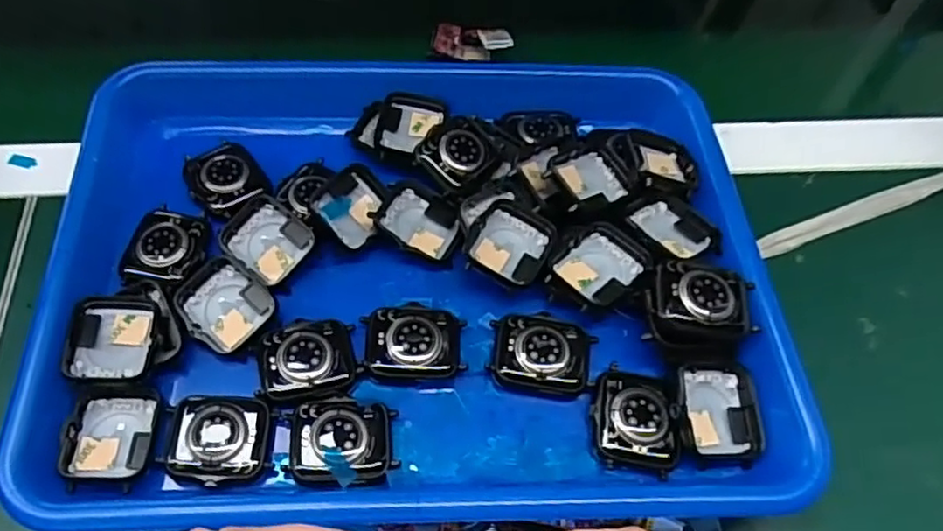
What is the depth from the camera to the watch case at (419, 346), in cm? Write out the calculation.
Edge pixels: (364, 341), (460, 341)
Physical size across the line of sight ≈ 4.4 cm
Size in the image = 460 − 364 = 96 px
Focal length ≈ 660 px
Distance from the camera = focal length × physical size ÷ size in the image = 660 × 4.4 ÷ 96 = 30.3 cm
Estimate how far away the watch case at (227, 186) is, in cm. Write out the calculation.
Edge pixels: (192, 198), (253, 157)
Physical size across the line of sight ≈ 3.8 cm
Size in the image = √((253 − 192)² + (198 − 157)²) = 73 px
Distance from the camera = focal length × physical size ÷ size in the image = 660 × 3.8 ÷ 73 = 34.4 cm
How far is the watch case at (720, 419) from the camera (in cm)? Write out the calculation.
Edge pixels: (720, 366), (720, 461)
Physical size across the line of sight ≈ 4.1 cm
Size in the image = 461 − 366 = 95 px
Distance from the camera = focal length × physical size ÷ size in the image = 660 × 4.1 ÷ 95 = 28.5 cm
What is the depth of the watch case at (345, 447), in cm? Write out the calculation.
Edge pixels: (289, 441), (391, 441)
Physical size across the line of sight ≈ 4.3 cm
Size in the image = 391 − 289 = 102 px
Distance from the camera = focal length × physical size ÷ size in the image = 660 × 4.3 ÷ 102 = 27.8 cm
